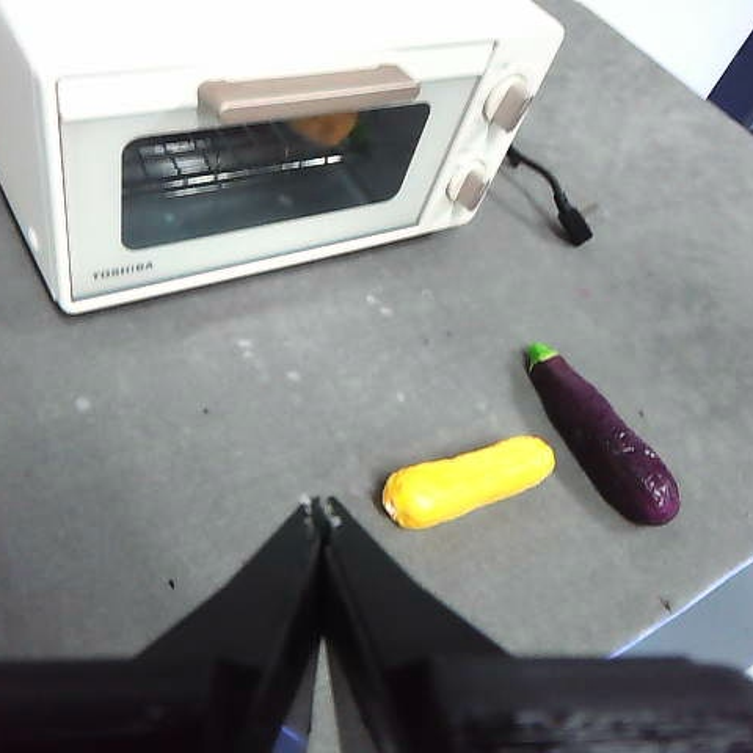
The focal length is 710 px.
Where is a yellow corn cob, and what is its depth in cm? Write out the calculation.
Pixel: (466, 482)
Edges: (461, 454), (476, 508)
Apparent size = sqrt((476 - 461)^2 + (508 - 454)^2) = 56 px
True size: about 3.6 cm
Distance from the camera = focal length * true size / apparent size = 710 * 3.6 / 56 = 45.6 cm
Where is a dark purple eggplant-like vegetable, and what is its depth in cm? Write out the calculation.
Pixel: (603, 435)
Edges: (525, 363), (671, 520)
Apparent size = sqrt((671 - 525)^2 + (520 - 363)^2) = 214 px
True size: about 15.7 cm
Distance from the camera = focal length * true size / apparent size = 710 * 15.7 / 214 = 52.1 cm
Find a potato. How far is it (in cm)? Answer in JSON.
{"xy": [323, 129], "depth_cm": 46.8}
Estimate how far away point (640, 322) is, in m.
0.65
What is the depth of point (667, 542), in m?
0.51
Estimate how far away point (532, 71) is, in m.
0.51
